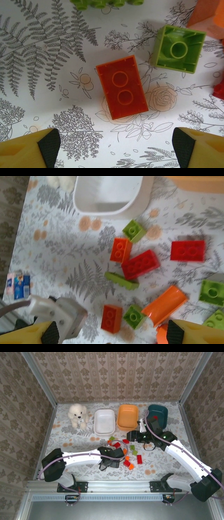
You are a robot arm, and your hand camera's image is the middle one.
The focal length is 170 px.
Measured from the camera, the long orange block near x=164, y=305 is 0.262 metres away.
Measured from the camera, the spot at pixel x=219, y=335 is 0.070 metres away.
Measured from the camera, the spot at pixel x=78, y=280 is 0.409 metres away.
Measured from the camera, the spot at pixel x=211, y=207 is 0.263 metres away.
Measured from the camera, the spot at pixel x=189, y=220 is 0.280 metres away.
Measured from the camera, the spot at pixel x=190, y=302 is 0.260 metres away.
